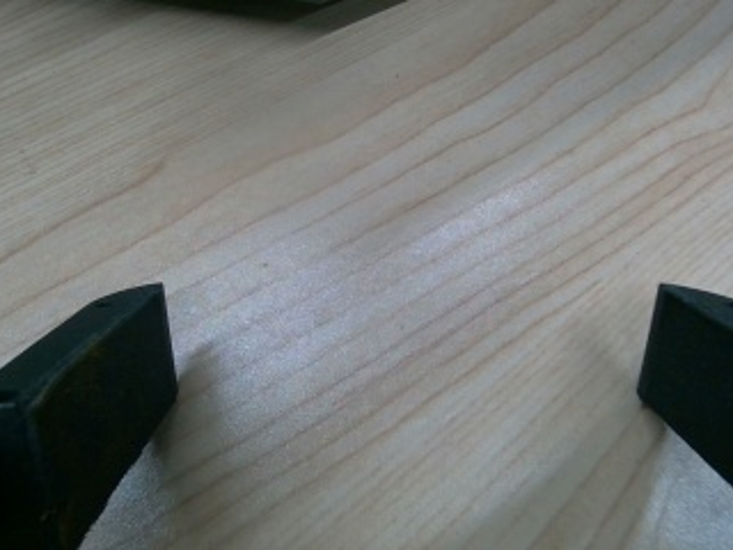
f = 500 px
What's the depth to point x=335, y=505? ~9.6 cm
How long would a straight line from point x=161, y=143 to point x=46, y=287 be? ~4.7 cm
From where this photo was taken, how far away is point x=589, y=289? ~11.7 cm
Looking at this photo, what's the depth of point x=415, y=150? ~13.3 cm
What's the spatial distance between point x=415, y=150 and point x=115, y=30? ~10.2 cm
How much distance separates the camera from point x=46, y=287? ~11.3 cm
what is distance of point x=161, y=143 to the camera ~13.2 cm
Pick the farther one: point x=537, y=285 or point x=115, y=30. Point x=115, y=30
